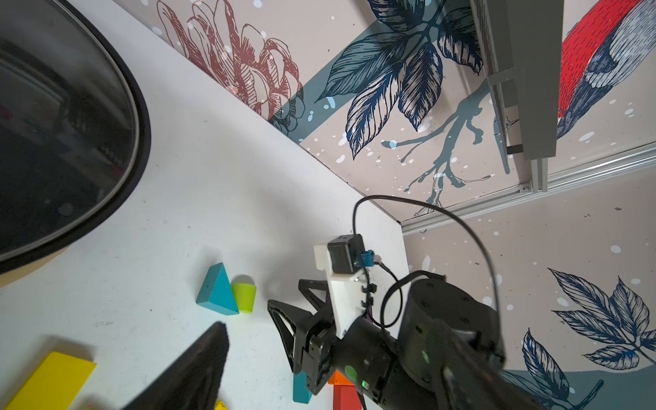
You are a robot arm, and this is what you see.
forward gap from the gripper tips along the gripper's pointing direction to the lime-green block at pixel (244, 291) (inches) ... 5.8
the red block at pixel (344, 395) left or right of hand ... right
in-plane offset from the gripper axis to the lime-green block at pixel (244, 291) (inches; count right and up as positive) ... [-4.0, -5.4]
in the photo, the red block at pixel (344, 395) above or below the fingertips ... below
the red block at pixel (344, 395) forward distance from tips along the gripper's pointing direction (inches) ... 5.2
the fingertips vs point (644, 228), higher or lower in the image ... lower
